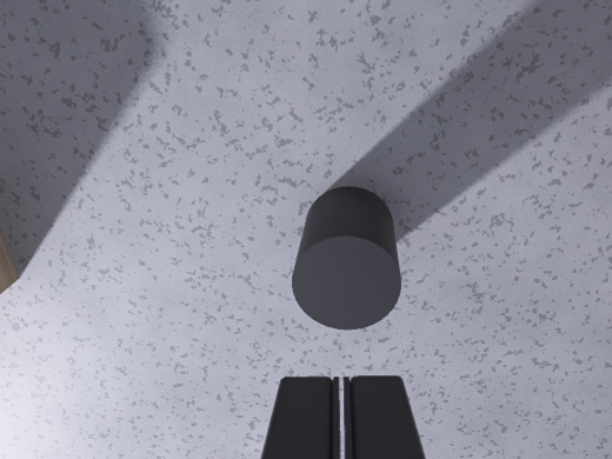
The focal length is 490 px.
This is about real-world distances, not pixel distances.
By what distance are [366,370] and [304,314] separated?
1.63 inches

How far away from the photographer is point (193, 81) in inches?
7.05

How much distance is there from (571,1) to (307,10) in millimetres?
86

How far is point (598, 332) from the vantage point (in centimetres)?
20.8

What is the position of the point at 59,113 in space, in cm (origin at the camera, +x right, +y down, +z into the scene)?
(-9.3, -4.4, 19.0)

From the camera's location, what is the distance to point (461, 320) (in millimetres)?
212

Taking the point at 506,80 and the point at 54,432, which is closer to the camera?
the point at 506,80

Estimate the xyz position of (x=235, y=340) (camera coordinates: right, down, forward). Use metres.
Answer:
(-0.032, 0.051, 0.229)

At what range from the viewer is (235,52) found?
173 millimetres

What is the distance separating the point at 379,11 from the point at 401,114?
0.036 metres

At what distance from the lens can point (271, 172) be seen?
0.191 m

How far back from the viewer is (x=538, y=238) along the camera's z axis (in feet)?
0.629

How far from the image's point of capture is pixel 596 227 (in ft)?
0.614

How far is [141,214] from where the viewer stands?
8.08 inches

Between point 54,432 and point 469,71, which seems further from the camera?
point 54,432

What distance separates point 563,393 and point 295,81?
0.608 ft
